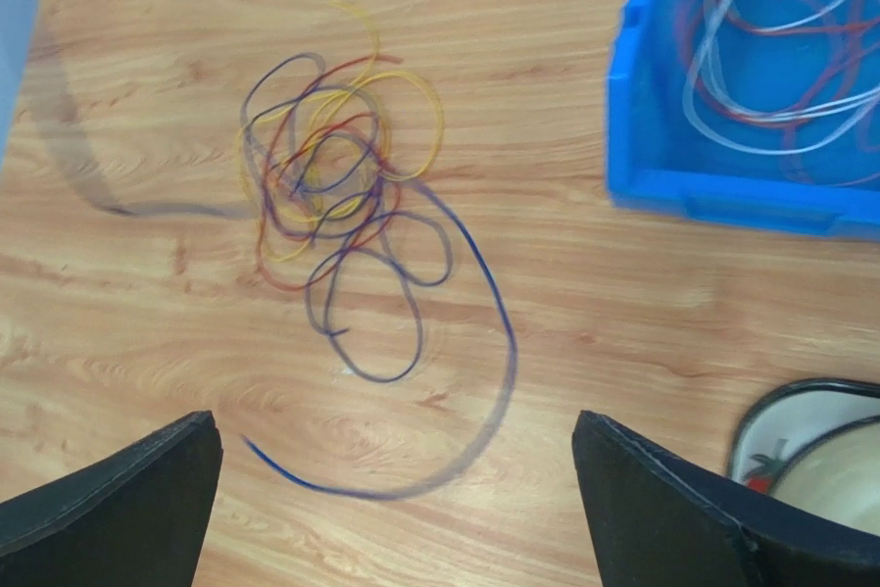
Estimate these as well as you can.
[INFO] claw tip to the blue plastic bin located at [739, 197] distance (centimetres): 26
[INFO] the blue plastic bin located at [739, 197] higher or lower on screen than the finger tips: higher
